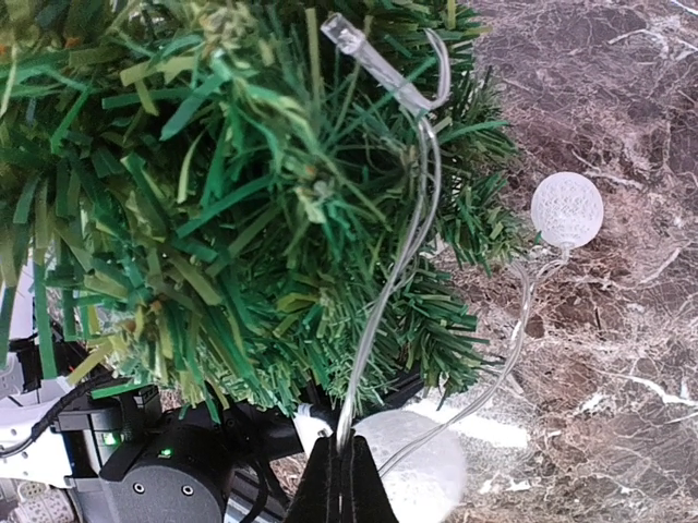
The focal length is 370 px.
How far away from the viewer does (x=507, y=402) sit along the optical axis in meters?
0.252

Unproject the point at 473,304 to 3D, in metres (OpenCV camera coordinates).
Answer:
(0.100, 0.031, 0.265)

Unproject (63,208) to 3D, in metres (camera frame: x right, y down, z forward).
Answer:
(-0.043, -0.008, 0.047)

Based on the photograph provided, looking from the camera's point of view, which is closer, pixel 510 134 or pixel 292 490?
pixel 510 134

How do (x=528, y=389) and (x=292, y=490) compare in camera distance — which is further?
(x=292, y=490)

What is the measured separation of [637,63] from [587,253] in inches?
6.41

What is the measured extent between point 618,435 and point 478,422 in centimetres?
11.9

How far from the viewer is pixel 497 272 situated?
0.257 metres

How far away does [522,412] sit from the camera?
0.809 feet

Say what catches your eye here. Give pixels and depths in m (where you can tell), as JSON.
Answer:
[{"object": "branches", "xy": [218, 196], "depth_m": 0.053}, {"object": "wire", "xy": [376, 316]}]

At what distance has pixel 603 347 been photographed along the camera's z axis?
0.221 meters

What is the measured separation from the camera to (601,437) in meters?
0.217

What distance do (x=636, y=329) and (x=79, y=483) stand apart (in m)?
0.418

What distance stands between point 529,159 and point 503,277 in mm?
90

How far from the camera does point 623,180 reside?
213mm

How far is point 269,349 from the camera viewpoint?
0.286 ft

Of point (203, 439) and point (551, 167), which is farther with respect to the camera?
point (551, 167)

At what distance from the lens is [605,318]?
221 mm
